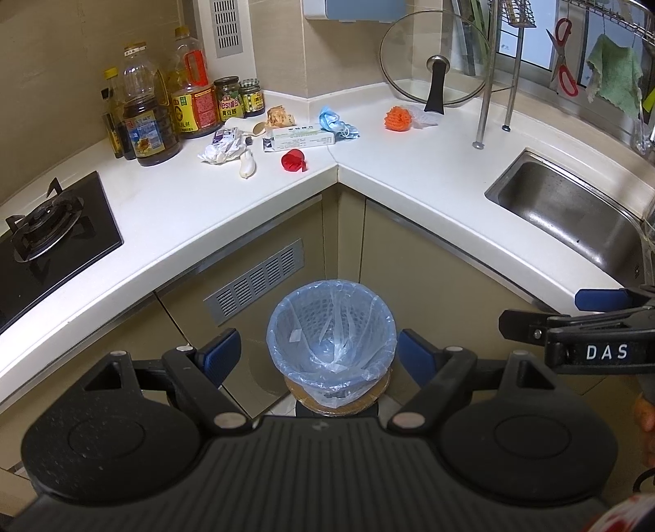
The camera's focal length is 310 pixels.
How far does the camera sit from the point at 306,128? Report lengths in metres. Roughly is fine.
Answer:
I'd estimate 0.60 m.
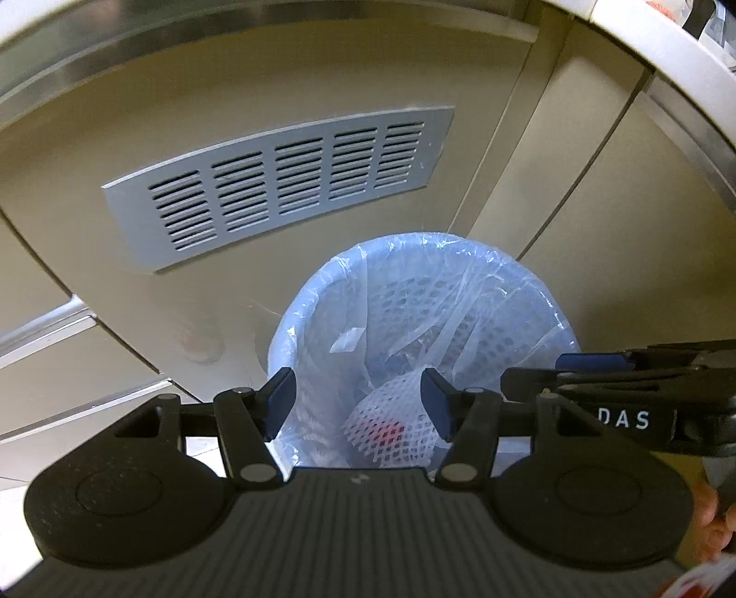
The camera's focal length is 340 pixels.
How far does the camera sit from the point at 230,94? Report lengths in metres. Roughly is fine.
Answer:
I'd estimate 0.14 m.
